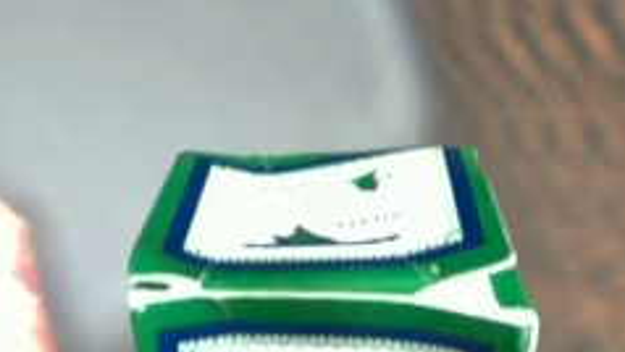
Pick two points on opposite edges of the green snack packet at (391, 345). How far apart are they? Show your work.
Real size ≈ 3.1 cm
Edges: (141, 351), (535, 343)
Apparent size = sqrt((535 - 141)^2 + (351 - 343)^2) = 394 px
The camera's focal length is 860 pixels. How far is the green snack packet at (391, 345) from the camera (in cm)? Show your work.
Distance from the camera = focal length * real size / apparent size = 860 * 3.1 / 394 = 6.8 cm
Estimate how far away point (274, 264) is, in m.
0.070
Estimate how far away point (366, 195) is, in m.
0.079
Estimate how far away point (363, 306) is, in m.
0.067
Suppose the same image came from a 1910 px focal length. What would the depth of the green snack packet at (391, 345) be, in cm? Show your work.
Distance from the camera = focal length * real size / apparent size = 1910 * 3.1 / 394 = 15.0 cm
